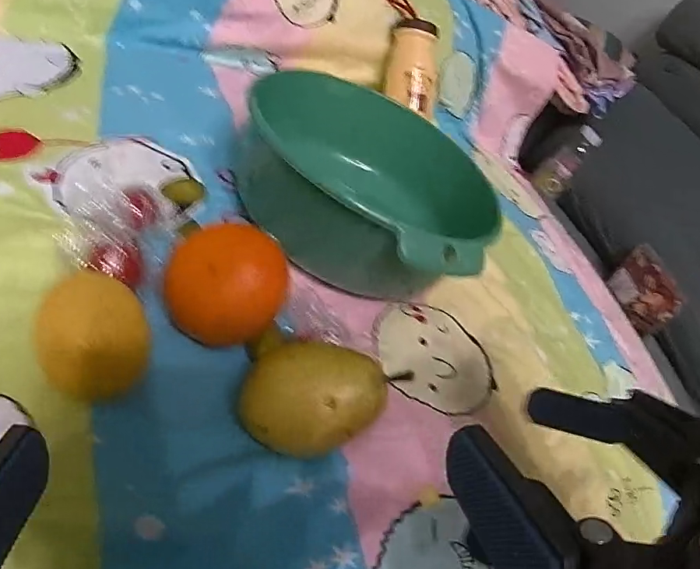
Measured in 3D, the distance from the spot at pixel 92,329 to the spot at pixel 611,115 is 97.5 centimetres.
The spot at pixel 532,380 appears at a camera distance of 36.2 centimetres.
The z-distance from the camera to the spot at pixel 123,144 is 31.3 centimetres.
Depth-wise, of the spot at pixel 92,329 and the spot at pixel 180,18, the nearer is the spot at pixel 92,329.
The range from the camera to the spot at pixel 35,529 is 13.3 centimetres.
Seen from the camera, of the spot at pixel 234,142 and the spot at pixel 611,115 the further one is the spot at pixel 611,115.
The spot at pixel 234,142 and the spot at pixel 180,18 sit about 23.2 centimetres from each other.
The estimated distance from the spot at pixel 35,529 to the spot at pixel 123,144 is 27.3 centimetres.
